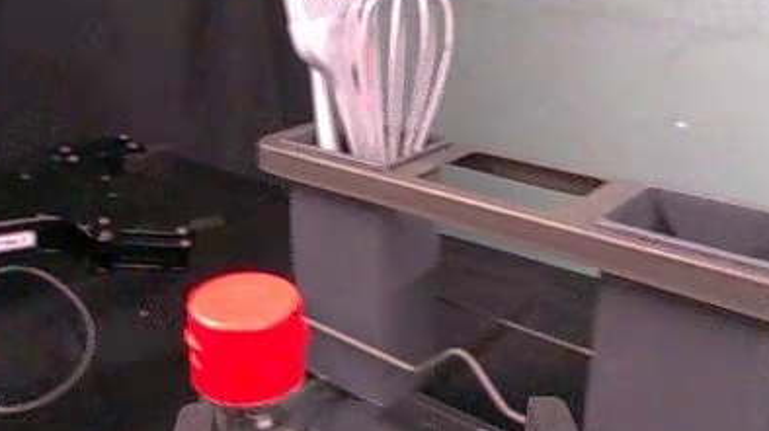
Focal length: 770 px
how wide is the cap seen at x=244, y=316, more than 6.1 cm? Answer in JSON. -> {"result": false}
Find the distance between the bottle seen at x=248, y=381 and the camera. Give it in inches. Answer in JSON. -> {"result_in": 7.3}
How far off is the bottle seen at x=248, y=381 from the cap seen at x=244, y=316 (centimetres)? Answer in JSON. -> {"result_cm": 1.6}
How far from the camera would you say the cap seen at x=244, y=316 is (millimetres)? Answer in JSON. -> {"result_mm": 187}
